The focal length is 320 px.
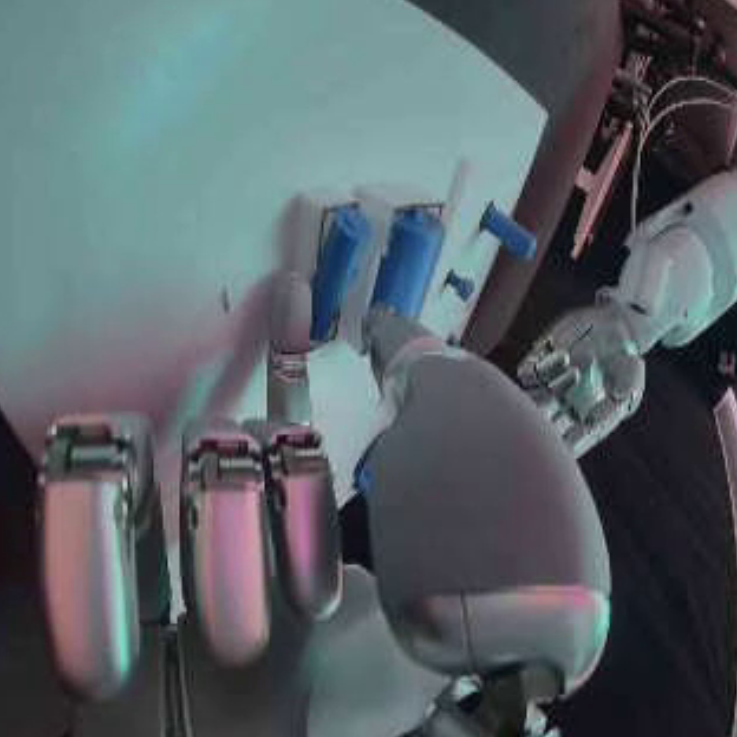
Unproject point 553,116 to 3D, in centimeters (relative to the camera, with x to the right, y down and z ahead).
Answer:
(20.2, -21.6, 27.3)

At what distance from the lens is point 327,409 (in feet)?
0.70

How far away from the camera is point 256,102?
0.08 m

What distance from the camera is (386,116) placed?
4.74 inches

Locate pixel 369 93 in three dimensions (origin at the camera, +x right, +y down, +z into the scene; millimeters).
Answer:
(2, -86, 108)

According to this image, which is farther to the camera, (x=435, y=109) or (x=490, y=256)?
(x=490, y=256)

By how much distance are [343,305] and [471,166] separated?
12.3 centimetres

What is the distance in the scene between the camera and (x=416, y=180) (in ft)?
0.52

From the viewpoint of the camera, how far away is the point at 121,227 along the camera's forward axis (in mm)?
68

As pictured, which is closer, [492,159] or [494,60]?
[494,60]

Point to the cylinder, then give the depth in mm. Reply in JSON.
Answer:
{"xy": [343, 263], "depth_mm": 117}

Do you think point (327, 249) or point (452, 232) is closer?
point (327, 249)

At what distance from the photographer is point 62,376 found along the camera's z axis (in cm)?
7.0

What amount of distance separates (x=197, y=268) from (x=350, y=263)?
0.06m

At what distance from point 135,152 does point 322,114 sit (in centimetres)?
6.4

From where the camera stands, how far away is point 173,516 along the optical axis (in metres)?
0.14

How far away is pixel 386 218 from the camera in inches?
5.07
